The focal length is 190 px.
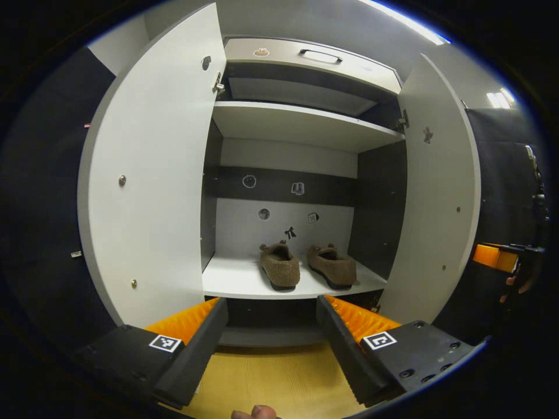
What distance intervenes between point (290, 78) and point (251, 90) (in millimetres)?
147

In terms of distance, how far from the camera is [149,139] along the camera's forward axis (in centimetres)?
12.8

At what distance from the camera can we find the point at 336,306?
0.117 meters

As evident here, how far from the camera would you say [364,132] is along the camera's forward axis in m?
0.429

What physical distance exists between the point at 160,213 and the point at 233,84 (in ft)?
1.708

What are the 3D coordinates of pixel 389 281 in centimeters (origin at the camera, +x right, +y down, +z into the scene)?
(28.3, 20.4, 38.0)

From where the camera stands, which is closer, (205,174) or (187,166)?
(187,166)

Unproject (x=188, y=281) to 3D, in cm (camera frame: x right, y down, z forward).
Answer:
(-14.6, 13.3, 25.7)

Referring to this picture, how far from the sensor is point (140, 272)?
4.93 inches

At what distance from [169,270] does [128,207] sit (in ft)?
0.382

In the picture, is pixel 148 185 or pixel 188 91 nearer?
pixel 148 185

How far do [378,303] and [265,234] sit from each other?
17.26 inches

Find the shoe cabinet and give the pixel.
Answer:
(305, 59)

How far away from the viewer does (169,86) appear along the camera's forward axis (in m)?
0.127

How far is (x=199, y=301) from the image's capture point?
300mm

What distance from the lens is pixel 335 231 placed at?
666 mm

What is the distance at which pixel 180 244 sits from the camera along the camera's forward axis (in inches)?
9.03

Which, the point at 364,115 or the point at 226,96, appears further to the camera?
the point at 364,115

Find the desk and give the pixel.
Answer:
[271,381]
